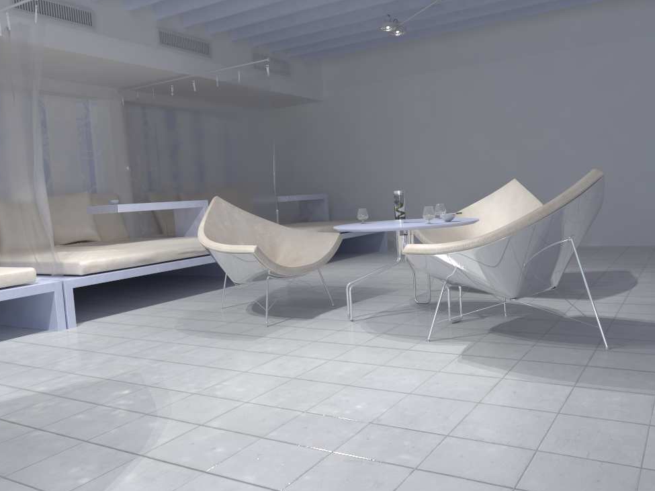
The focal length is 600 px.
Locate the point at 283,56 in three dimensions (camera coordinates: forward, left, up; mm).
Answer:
(7285, 541, 2305)

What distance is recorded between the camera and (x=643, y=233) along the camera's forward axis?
6187 mm

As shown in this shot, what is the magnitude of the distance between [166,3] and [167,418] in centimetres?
457

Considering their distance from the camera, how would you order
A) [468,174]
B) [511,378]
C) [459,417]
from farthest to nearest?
[468,174] > [511,378] > [459,417]

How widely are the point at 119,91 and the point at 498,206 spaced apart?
14.0 feet

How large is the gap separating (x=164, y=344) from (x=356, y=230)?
1157 mm

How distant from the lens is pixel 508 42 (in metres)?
6.71

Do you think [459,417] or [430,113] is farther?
[430,113]

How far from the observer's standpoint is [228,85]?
5607mm

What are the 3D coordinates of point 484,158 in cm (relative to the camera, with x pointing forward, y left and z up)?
(699, -185, 102)

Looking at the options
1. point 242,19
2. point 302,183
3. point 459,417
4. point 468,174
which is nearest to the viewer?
point 459,417

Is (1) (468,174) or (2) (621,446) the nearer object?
(2) (621,446)

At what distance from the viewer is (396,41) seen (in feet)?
22.8

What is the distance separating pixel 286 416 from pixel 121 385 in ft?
2.72

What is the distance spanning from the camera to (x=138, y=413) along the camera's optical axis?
208 centimetres

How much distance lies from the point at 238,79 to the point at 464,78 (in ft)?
9.45

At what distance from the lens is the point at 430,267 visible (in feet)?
8.89

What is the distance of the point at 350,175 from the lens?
7963mm

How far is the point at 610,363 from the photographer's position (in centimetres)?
230

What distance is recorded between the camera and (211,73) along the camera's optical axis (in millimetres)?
6222

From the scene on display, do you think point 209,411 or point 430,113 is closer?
point 209,411

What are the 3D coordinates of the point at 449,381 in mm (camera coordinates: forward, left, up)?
(2208, -452, -504)

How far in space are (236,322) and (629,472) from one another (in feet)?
8.05
